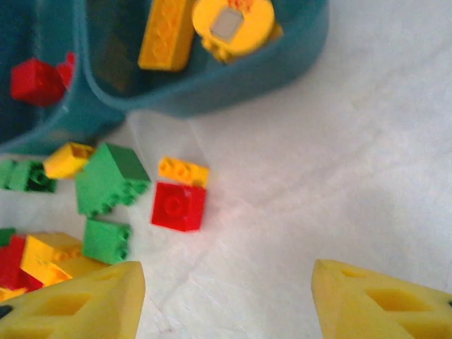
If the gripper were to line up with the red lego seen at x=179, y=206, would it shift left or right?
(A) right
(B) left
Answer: B
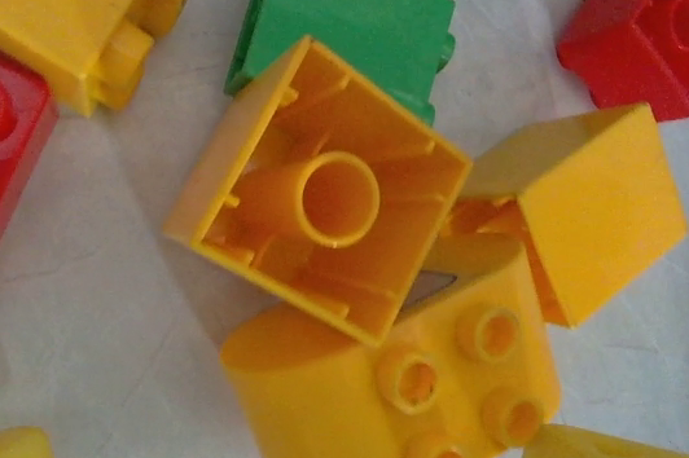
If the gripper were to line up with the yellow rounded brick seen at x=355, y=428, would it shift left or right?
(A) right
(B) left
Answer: A
